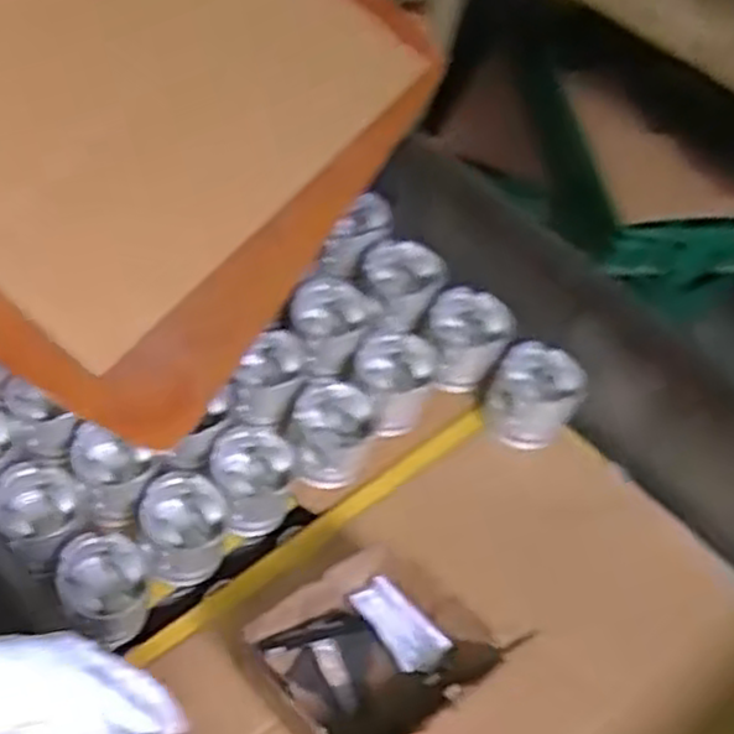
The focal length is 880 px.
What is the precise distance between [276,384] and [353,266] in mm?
251

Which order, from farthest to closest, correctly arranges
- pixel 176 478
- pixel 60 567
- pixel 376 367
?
pixel 376 367
pixel 176 478
pixel 60 567

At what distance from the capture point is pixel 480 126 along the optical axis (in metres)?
1.792

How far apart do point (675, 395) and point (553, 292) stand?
0.597 feet

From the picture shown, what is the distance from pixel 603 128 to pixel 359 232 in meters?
0.728

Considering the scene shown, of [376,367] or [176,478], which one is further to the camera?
[376,367]

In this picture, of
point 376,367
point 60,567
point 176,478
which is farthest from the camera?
point 376,367

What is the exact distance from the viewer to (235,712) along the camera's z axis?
806 mm

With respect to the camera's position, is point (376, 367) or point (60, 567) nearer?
point (60, 567)

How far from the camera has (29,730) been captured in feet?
1.416

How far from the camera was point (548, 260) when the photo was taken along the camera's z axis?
113.3 cm

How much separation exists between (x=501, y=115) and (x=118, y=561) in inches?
48.37

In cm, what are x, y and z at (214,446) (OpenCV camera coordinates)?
(-16.4, 8.6, 92.0)

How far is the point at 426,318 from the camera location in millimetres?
1112

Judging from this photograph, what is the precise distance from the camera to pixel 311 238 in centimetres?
113.0

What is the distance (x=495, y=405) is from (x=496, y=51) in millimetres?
886

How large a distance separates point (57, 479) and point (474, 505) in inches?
18.24

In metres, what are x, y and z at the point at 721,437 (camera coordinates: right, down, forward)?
(0.366, 0.088, 1.046)

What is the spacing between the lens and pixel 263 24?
1206 mm

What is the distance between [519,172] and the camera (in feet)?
5.890

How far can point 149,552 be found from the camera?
856 millimetres

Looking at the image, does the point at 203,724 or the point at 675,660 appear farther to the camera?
the point at 675,660

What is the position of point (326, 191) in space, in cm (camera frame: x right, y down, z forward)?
(-6.0, -19.9, 110.8)
